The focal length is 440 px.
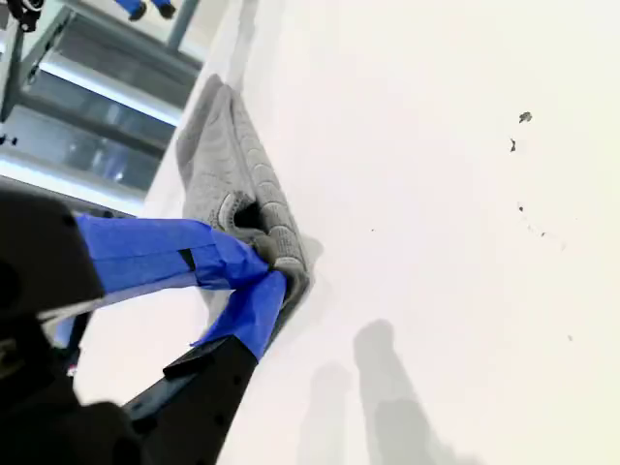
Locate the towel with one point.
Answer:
(228,145)

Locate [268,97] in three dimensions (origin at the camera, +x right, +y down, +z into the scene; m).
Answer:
(-0.032, -0.097, 0.316)

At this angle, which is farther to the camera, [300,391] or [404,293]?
[300,391]

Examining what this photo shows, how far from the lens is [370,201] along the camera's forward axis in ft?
0.583

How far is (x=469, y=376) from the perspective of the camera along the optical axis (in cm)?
11.9

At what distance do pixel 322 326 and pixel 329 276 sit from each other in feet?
0.070

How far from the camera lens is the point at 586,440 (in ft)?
0.299

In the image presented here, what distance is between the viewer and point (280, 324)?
0.680 feet

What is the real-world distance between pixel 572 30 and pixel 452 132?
0.142 feet

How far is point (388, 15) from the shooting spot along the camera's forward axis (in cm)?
21.1

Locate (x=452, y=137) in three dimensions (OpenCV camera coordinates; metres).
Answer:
(0.048, -0.033, 0.150)

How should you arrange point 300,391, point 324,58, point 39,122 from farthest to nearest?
point 39,122, point 324,58, point 300,391

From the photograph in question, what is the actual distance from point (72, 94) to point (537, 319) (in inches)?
88.08

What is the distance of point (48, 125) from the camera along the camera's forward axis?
187.3 cm

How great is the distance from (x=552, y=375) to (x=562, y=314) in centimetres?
1.4

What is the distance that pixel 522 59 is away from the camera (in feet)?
0.442

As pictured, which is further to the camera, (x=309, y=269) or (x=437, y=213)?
(x=309, y=269)

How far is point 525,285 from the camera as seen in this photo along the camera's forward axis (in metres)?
0.113
